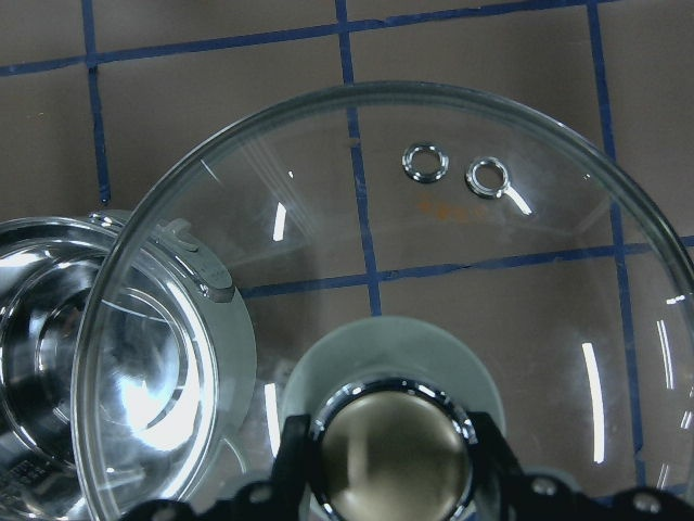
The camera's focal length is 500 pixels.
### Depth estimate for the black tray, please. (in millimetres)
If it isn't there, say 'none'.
none

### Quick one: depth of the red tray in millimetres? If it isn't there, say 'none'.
none

